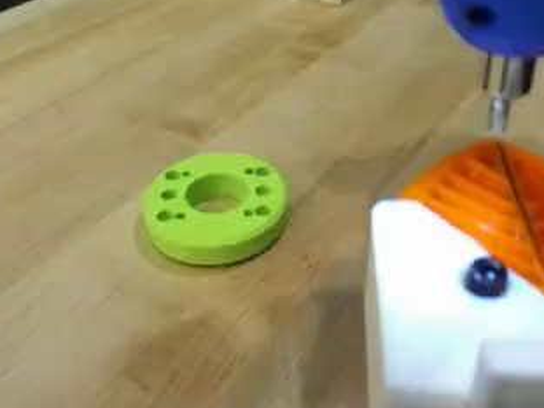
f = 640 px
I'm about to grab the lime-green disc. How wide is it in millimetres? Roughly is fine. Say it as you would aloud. eighty-four millimetres
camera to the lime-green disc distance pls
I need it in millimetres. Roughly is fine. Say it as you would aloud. four hundred twelve millimetres
